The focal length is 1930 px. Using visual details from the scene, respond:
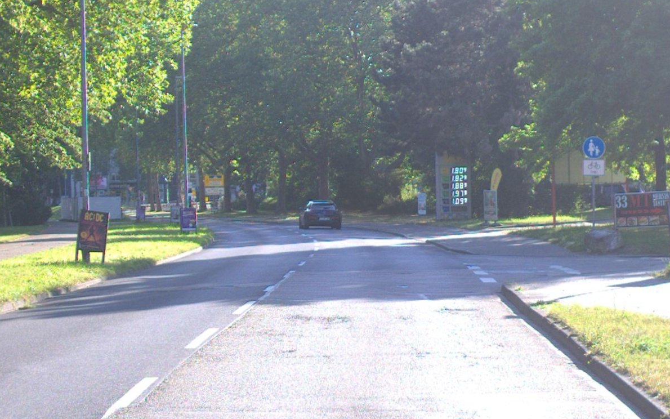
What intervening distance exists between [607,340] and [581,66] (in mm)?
41918

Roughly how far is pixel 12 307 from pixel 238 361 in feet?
37.9

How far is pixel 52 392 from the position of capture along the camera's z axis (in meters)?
15.4

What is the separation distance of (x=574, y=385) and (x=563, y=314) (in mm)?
7786

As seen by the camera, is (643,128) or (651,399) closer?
(651,399)

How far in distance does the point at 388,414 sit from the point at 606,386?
117 inches

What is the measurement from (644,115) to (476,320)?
3514 cm

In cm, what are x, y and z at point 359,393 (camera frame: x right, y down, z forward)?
(19, 143, 1503)

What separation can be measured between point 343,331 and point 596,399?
7.68 meters

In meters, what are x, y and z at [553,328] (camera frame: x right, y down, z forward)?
(2.60, 1.40, 22.98)

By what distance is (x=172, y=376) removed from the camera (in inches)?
650

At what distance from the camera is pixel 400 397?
48.6 feet

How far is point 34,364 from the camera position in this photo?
60.6 ft

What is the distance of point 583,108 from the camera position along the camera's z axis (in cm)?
5803

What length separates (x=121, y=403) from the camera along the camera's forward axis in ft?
47.6

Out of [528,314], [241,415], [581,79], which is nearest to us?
[241,415]

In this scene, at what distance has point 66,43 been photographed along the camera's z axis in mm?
55066

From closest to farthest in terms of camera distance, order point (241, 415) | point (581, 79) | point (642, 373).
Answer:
1. point (241, 415)
2. point (642, 373)
3. point (581, 79)

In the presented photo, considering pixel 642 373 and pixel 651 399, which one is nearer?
pixel 651 399

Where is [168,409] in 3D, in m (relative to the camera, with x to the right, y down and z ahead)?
(-1.20, 1.43, 13.89)

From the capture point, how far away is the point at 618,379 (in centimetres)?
1624

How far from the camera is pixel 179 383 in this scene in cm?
1588

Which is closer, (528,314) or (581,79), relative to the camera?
(528,314)
